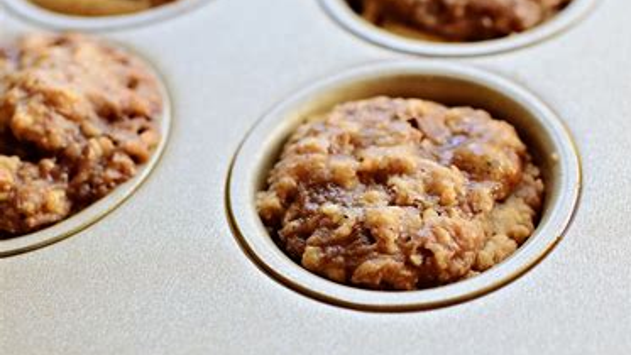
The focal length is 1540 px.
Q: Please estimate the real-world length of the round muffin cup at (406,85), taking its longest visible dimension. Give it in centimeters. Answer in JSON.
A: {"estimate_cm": 5.5}
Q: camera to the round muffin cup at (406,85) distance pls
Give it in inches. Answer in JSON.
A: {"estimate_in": 10.0}
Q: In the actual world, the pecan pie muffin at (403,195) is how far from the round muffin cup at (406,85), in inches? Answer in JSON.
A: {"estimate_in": 1.1}
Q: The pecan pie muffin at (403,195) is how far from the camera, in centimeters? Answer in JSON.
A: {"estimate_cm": 23.3}
